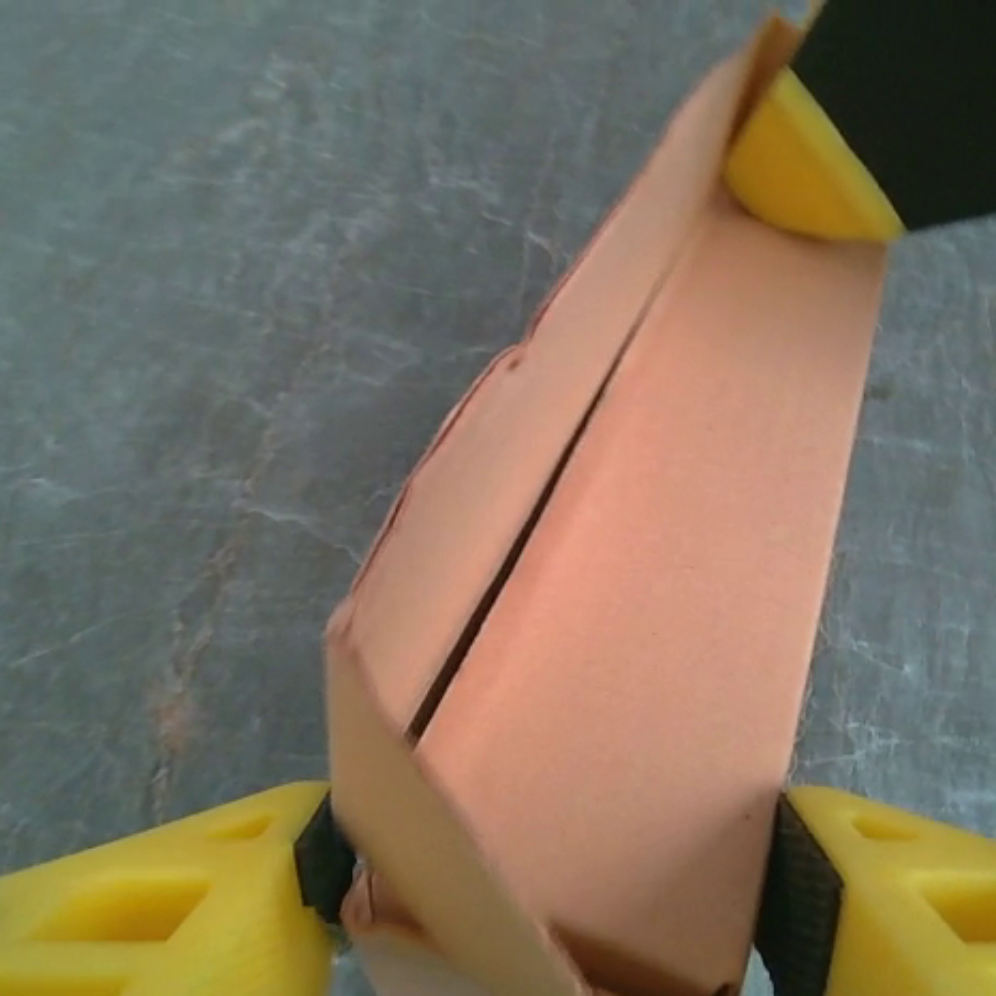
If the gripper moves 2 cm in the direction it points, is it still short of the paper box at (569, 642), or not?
No.
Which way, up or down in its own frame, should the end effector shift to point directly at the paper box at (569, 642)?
Up.
